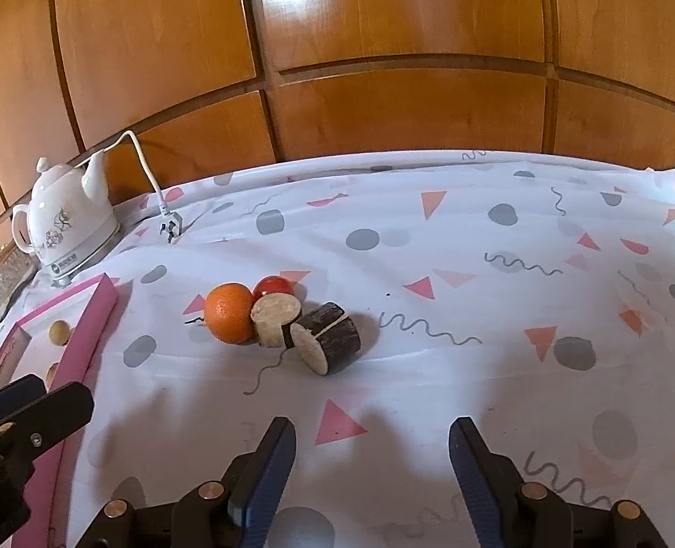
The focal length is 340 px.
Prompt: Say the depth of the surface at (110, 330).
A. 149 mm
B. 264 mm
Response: B.

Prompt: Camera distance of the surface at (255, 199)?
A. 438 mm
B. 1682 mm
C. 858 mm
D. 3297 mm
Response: A.

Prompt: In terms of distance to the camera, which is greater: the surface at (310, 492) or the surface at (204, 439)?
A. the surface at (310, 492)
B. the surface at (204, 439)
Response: B.

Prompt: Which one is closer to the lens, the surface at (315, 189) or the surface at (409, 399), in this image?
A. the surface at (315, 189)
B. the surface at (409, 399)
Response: B.

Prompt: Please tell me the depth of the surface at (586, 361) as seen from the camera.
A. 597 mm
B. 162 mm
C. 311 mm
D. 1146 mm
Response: B.

